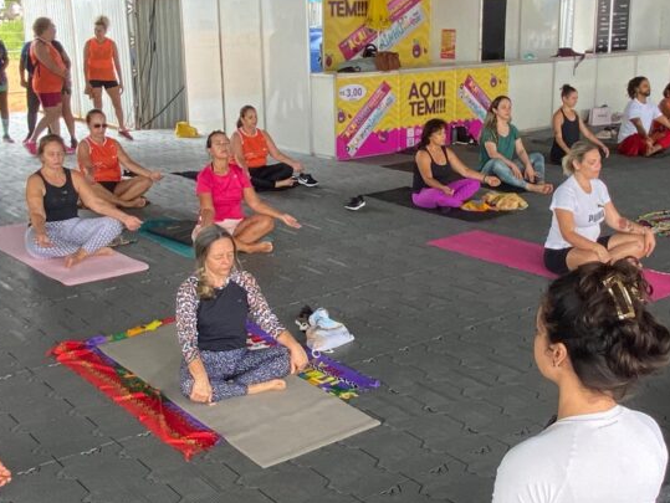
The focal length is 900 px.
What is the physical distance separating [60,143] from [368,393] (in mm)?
3386

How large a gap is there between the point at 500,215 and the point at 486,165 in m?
0.76

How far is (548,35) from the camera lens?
47.2 feet

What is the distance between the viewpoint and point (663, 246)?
711 centimetres

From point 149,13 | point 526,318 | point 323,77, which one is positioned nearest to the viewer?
point 526,318

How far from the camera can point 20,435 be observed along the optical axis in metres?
4.11

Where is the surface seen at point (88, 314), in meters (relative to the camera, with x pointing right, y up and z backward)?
(-1.53, -0.39, -5.64)

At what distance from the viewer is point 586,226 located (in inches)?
240

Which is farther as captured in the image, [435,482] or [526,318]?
[526,318]

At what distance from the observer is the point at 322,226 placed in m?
7.75

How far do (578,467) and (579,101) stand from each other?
1237cm

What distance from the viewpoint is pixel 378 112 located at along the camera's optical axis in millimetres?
11143

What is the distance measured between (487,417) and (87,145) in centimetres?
509

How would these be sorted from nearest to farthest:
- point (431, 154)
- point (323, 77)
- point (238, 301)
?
1. point (238, 301)
2. point (431, 154)
3. point (323, 77)

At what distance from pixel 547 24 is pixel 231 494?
12230mm

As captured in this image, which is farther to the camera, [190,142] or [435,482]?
[190,142]

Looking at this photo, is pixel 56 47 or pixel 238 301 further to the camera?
pixel 56 47

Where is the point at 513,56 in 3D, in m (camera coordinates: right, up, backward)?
(2.82, 3.07, -14.04)

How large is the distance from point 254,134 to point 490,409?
194 inches

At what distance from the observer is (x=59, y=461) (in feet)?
12.7

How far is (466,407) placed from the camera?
14.2 feet

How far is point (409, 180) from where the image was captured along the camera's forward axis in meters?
9.69

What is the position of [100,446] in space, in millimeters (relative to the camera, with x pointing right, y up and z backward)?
(-1033, -859, -3995)
